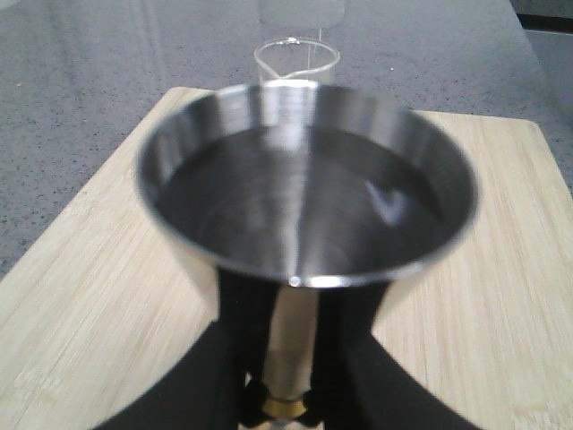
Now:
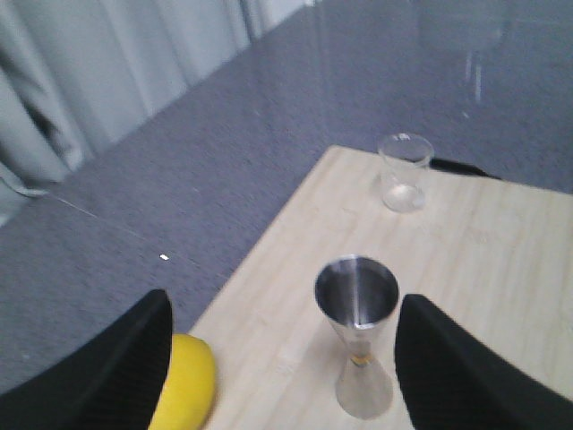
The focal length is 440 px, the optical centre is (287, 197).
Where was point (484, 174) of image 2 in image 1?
hidden
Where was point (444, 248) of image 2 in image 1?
hidden
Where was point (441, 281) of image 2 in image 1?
hidden
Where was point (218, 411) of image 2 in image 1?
out of view
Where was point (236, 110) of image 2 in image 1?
[15, 59]
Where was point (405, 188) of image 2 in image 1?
hidden
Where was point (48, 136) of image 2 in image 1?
out of view
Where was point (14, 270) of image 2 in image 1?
out of view
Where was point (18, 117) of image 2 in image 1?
out of view
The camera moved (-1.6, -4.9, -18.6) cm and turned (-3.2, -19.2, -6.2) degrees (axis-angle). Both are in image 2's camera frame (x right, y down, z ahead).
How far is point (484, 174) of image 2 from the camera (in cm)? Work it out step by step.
Same point in image 1: hidden, so can't triangulate
Depth by eye: about 48.3 cm
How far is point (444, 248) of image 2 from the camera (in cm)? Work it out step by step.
Same point in image 1: hidden, so can't triangulate
Depth by eye: about 40.3 cm
